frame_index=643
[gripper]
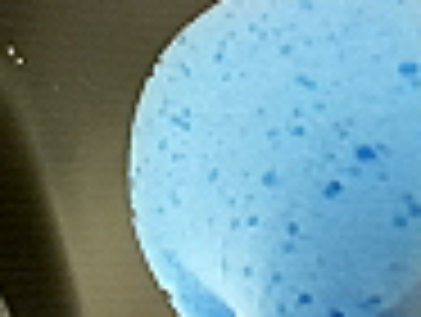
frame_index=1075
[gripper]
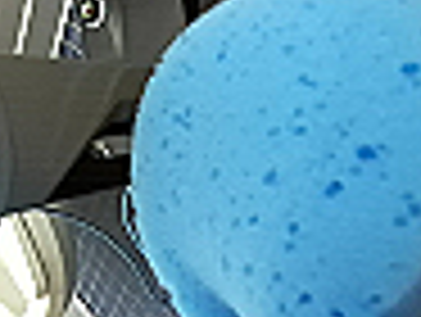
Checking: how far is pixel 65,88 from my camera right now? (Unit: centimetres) 20.5
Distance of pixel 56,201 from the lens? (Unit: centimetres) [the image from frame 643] 26.0
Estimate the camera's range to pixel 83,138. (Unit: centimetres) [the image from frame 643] 24.8
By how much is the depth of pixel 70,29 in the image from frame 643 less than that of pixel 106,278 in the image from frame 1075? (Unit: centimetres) 90.5
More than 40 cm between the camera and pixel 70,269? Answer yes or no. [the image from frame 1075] Yes
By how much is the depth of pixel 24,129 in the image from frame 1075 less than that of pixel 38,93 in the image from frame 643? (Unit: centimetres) 5.3
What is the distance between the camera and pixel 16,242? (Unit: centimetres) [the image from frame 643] 25.7
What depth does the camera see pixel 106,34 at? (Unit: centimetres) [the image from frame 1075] 66.2
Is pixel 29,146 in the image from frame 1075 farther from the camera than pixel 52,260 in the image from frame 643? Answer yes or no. No
